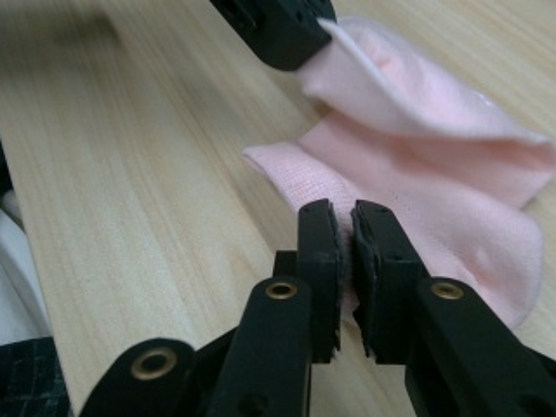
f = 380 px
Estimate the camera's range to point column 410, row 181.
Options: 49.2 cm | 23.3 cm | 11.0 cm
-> 11.0 cm
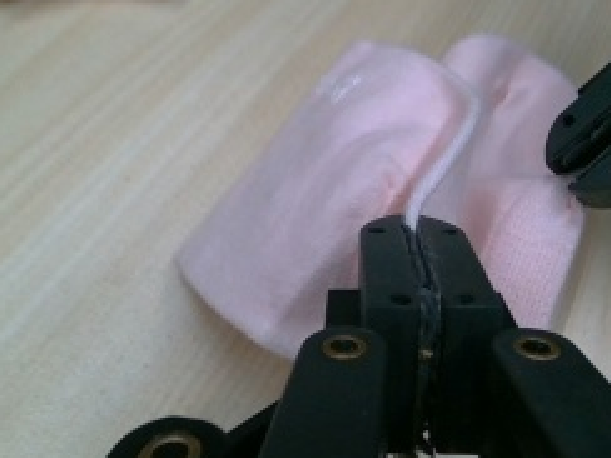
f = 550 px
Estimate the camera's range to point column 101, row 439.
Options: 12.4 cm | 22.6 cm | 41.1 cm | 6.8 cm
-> 12.4 cm
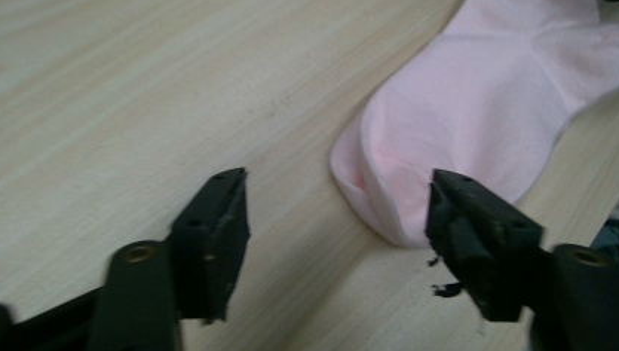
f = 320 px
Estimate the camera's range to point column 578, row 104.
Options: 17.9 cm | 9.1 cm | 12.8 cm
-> 17.9 cm
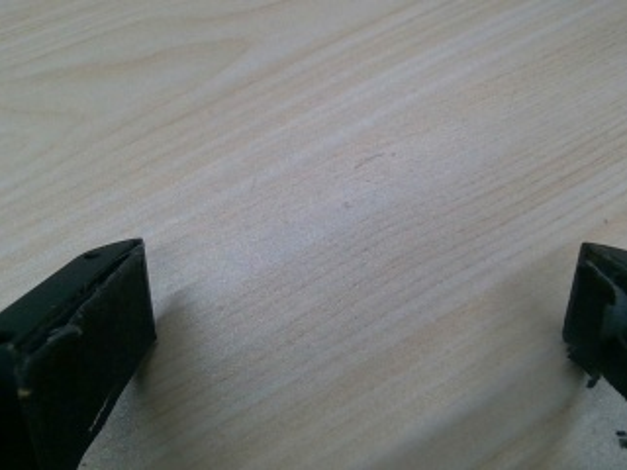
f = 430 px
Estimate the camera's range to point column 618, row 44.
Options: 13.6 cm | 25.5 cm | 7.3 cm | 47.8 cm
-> 13.6 cm
